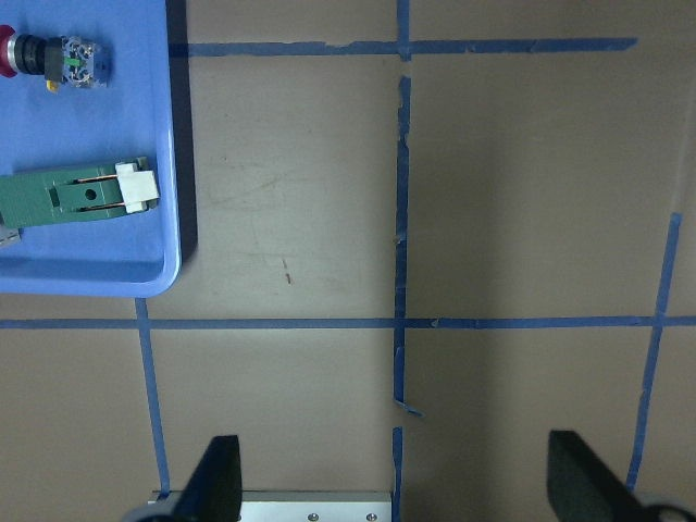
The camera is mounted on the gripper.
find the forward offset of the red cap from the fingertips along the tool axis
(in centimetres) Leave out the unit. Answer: 24.6
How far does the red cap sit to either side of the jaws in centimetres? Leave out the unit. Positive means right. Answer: -27.8
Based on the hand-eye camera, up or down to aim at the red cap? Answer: up
